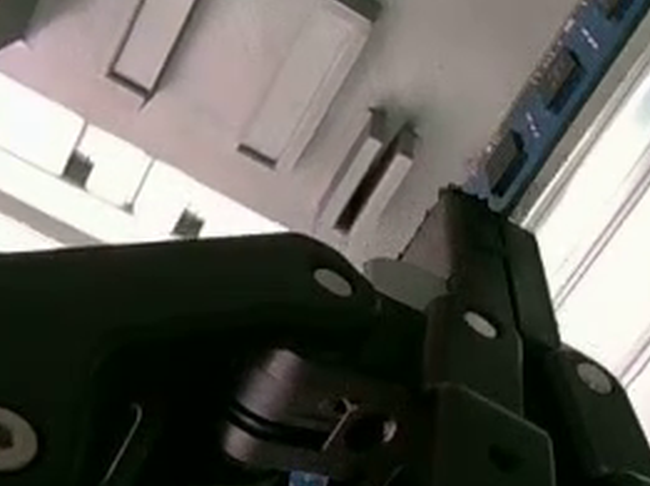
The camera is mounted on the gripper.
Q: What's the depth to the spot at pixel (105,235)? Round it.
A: The distance between the lens and the spot at pixel (105,235) is 34 centimeters.
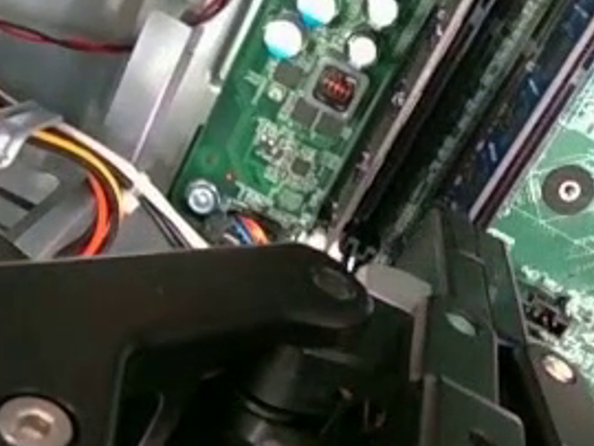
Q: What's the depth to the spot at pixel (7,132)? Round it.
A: The distance between the lens and the spot at pixel (7,132) is 18 centimeters.
